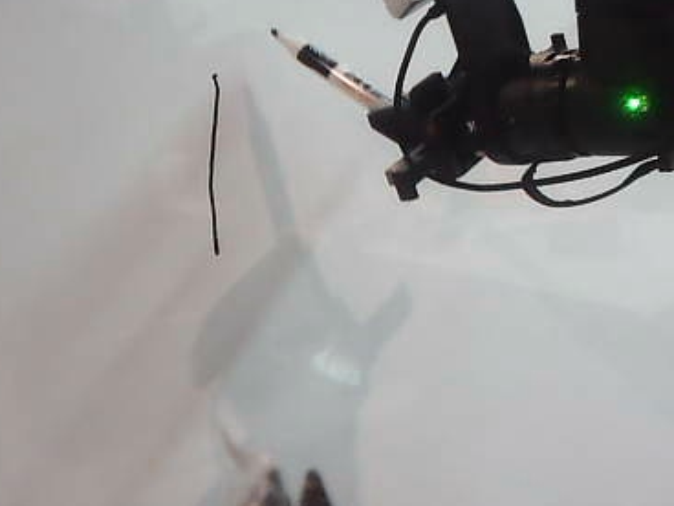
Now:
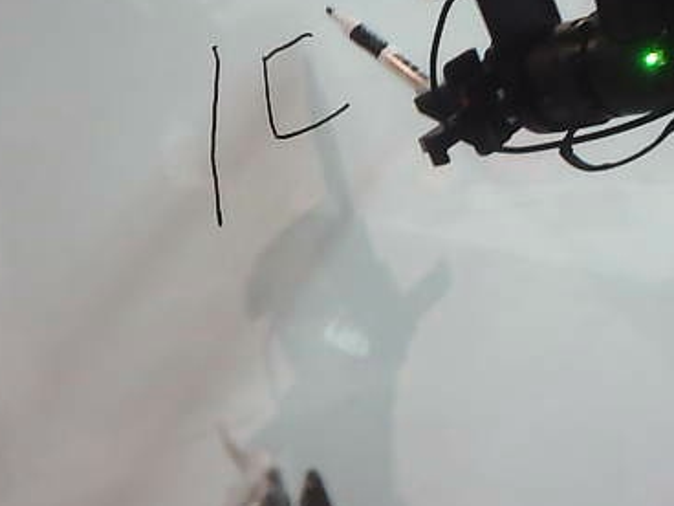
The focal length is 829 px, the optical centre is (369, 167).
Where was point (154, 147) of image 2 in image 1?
[145, 170]
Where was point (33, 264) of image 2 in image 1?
[20, 287]
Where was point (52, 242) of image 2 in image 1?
[39, 265]
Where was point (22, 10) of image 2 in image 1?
[15, 32]
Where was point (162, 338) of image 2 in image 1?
[148, 363]
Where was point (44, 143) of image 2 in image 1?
[34, 165]
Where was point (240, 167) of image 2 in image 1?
[231, 191]
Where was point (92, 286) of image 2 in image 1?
[79, 310]
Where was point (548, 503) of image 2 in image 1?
out of view
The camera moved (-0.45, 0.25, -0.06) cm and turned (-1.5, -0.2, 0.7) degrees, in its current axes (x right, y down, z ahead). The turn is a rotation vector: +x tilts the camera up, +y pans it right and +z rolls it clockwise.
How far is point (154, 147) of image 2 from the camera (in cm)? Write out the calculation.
Same point in image 1: (145, 170)
Lens distortion: small
Corrected for the turn = (145, 170) rotated by (1.5, 0.2, -0.7) degrees = (148, 151)
Shift in x = 148 - 154 = -6 px, too small to triangulate
Estimated depth ≈ 56.7 cm
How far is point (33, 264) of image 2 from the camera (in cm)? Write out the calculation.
Same point in image 1: (20, 287)
Lens distortion: small
Corrected for the turn = (20, 287) rotated by (1.5, 0.2, -0.7) degrees = (26, 269)
Shift in x = 26 - 33 = -7 px, too small to triangulate
Estimated depth ≈ 53.6 cm
